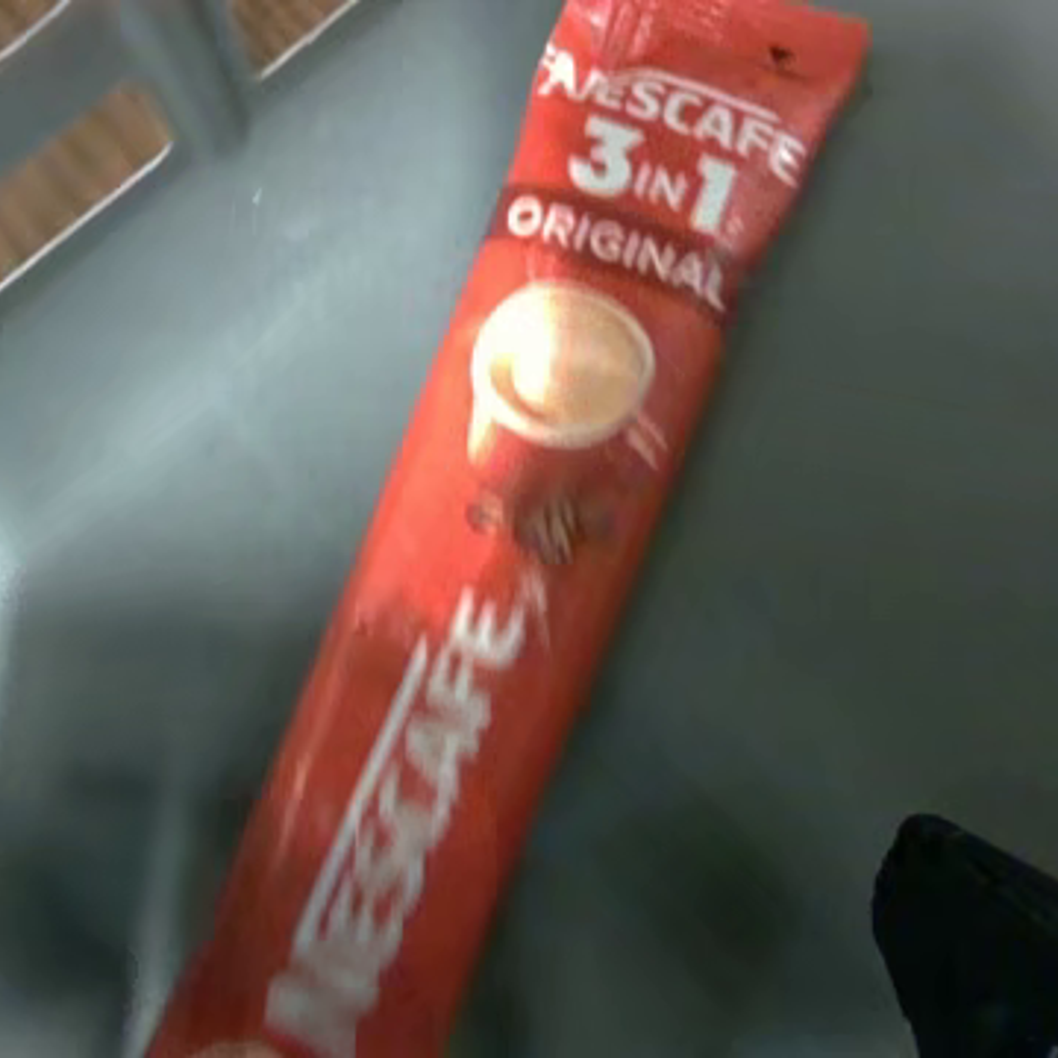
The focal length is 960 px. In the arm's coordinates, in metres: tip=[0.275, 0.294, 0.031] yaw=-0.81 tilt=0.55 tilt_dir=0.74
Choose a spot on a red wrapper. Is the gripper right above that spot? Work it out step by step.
Red wrapper: at (692, 89)
Where the gripper would land: (399, 867)
Offset right in the image ≈ 0.031 m
Offset up in the image ≈ 0.080 m
Image right, in the arm's axes = (cos(yaw), sin(yaw)) = (cos(-0.81), sin(-0.81)) = (0.689, -0.724)
Image up, in the arm's axes = (-sin(yaw), cos(yaw)) = (0.724, 0.689)
Move = offset right × image right + offset up × image up = 0.031 × (0.689, -0.724) + 0.080 × (0.724, 0.689) = (0.079, 0.033) m
Target = tip + move = (0.275, 0.294) + (0.079, 0.033) = (0.354, 0.327) m
Length of the move = √(0.079² + 0.033²) = 0.086 m
Lined up (within 0.02 m)? 0.086 ≥ 0.02, so no
